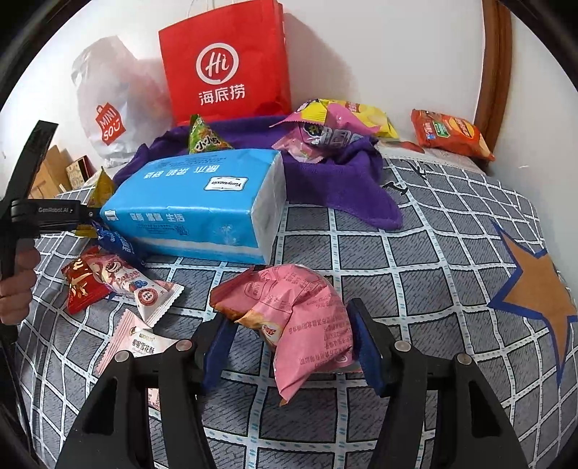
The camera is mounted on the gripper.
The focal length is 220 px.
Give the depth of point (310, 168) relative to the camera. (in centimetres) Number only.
19.0
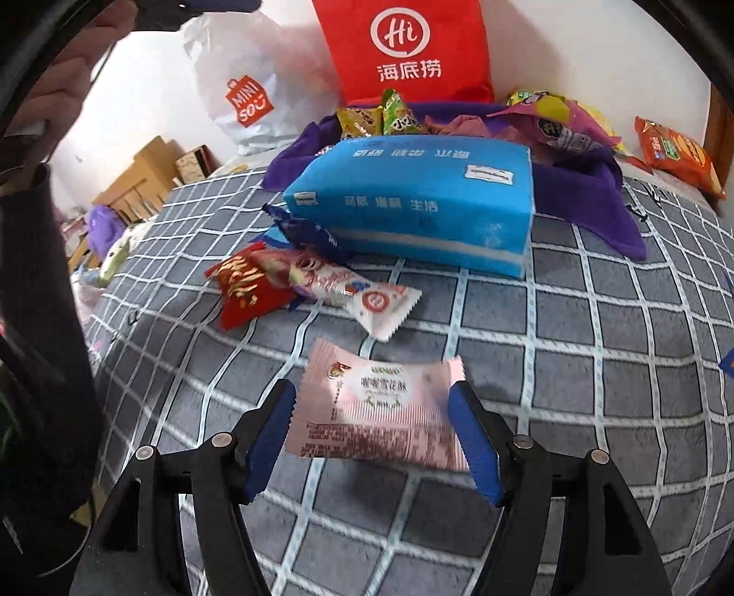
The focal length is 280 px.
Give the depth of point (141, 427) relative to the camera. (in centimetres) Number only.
14.8
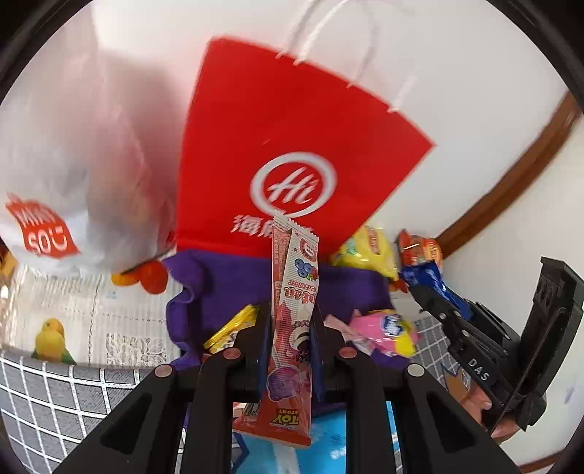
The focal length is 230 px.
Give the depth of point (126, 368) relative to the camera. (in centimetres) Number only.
17.5
